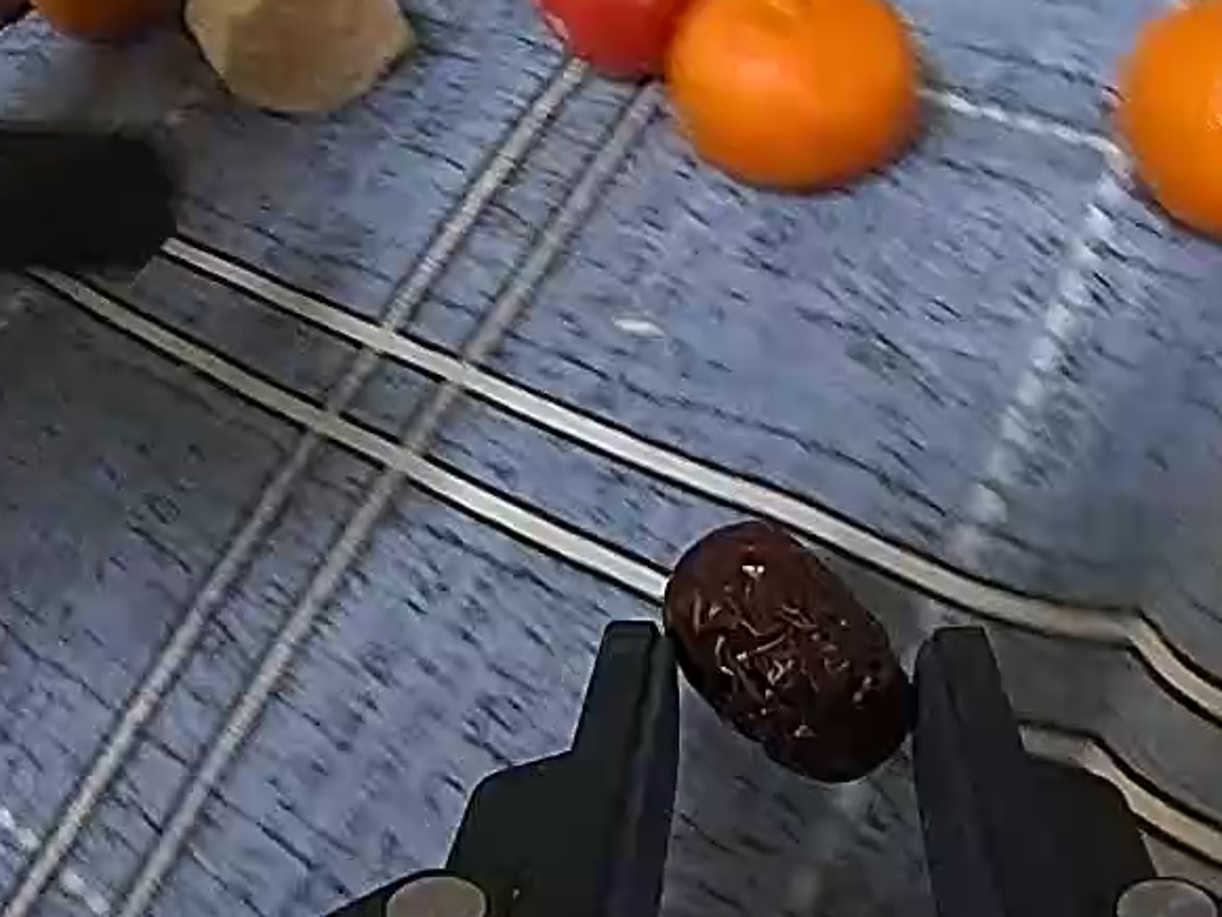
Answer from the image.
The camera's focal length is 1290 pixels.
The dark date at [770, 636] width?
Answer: I'd estimate 0.7 in.
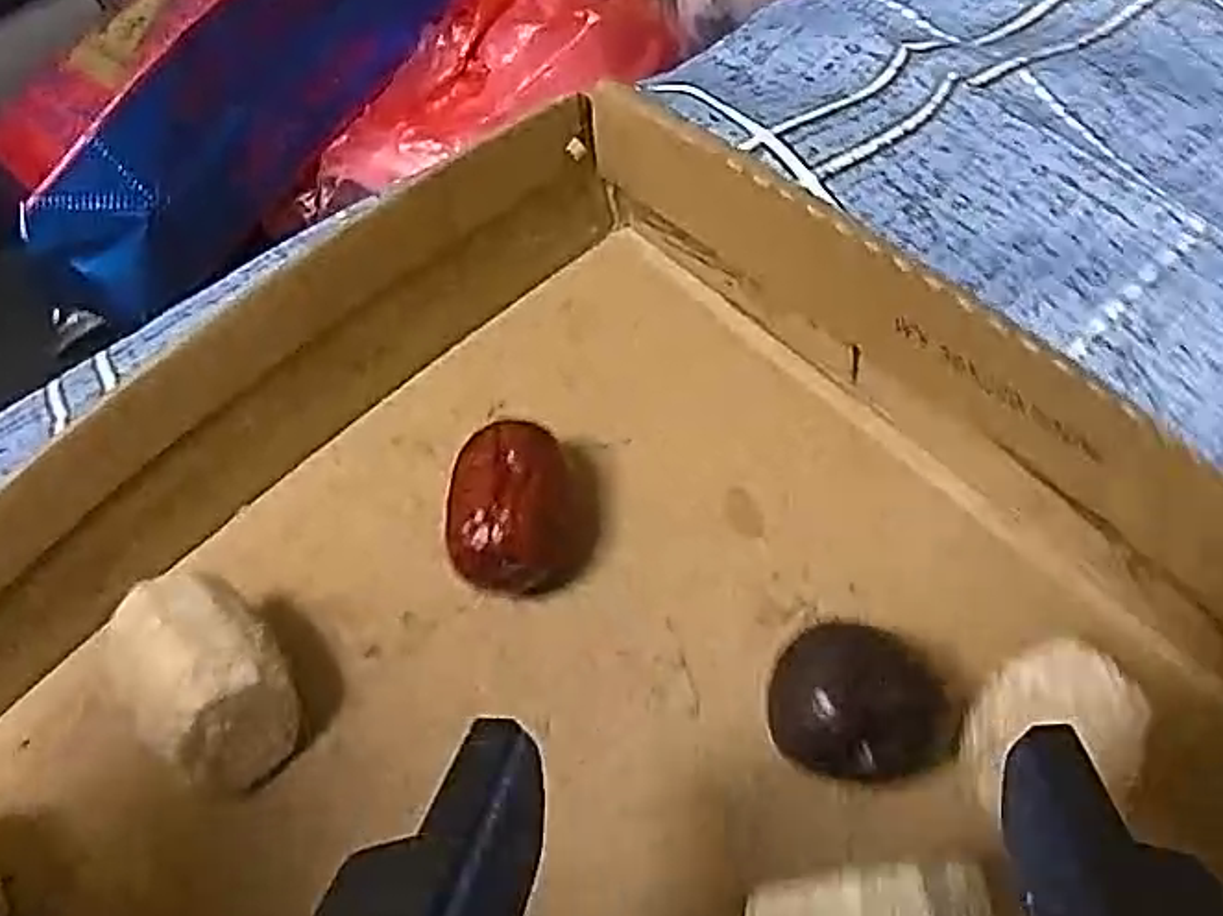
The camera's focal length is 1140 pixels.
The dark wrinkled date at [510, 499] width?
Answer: I'd estimate 0.9 in.
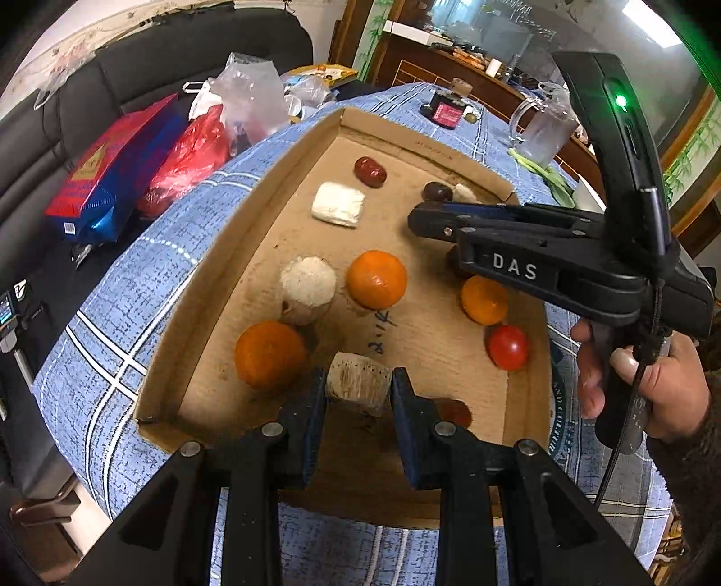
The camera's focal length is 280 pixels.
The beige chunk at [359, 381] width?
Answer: I'd estimate 1.0 in.
